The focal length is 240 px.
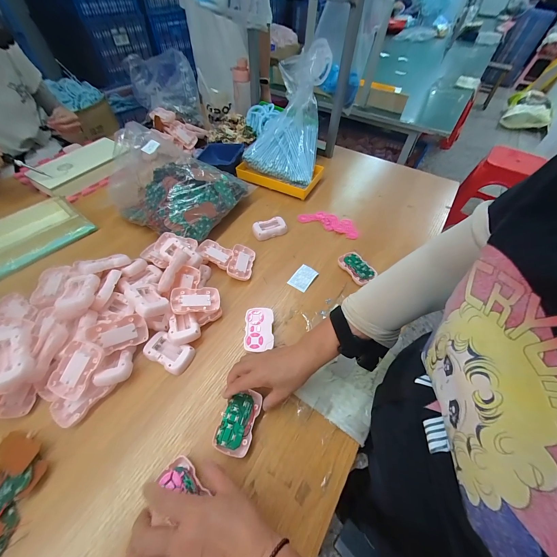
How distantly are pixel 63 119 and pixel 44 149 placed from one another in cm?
21.5

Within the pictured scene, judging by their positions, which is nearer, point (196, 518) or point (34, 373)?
point (196, 518)

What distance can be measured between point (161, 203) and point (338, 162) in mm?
707

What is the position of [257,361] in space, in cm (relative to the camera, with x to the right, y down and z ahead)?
(-3.3, 13.2, 37.9)

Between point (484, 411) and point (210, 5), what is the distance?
0.977 m

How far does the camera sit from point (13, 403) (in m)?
0.378

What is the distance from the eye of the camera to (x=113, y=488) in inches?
13.45

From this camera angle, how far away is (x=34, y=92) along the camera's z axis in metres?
0.838

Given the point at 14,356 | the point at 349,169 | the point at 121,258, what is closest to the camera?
the point at 14,356

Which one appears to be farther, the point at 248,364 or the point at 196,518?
the point at 248,364

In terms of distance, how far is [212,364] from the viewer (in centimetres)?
45.0

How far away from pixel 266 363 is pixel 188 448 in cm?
17.5

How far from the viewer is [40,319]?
1.484ft

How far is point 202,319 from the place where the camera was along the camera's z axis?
0.482m

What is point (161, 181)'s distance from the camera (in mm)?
583

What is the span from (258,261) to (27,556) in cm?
56.5

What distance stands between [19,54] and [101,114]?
990 millimetres

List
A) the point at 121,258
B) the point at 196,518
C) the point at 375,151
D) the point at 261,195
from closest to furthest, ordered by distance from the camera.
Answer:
1. the point at 196,518
2. the point at 121,258
3. the point at 261,195
4. the point at 375,151

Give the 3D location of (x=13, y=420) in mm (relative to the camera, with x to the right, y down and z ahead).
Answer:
(-426, 228, 382)

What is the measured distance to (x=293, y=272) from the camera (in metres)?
0.591

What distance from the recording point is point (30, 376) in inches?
14.63

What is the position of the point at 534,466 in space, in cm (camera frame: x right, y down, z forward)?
(11.5, 8.5, 10.7)

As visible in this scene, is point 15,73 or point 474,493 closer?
point 474,493
